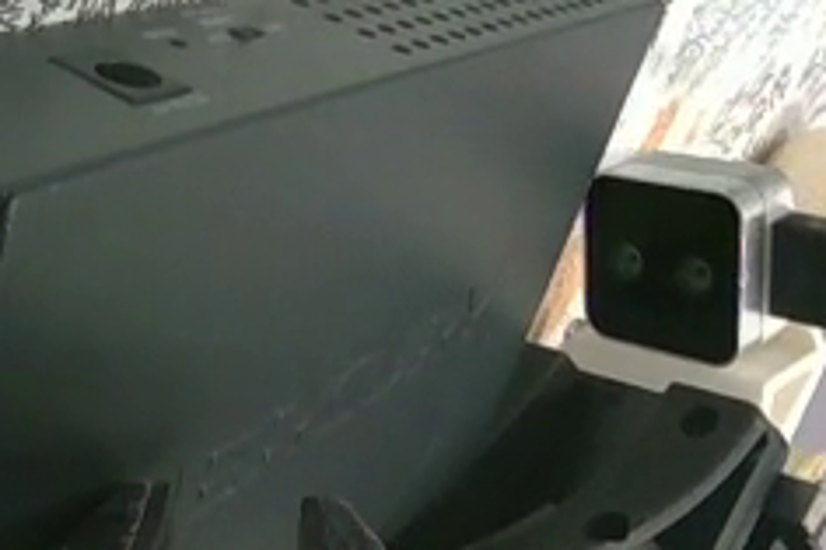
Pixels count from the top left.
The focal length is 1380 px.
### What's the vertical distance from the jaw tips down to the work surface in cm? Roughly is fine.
The tips are 3 cm up.

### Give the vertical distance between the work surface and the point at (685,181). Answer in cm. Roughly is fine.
Its height is 3 cm.

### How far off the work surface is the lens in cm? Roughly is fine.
The camera is at 9 cm.

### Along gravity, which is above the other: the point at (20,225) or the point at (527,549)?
It's the point at (527,549).

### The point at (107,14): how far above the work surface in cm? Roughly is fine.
It's 0 cm up.

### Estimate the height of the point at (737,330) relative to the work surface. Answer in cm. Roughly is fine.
Its height is 5 cm.

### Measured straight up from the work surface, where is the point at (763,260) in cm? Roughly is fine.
It's 5 cm up.

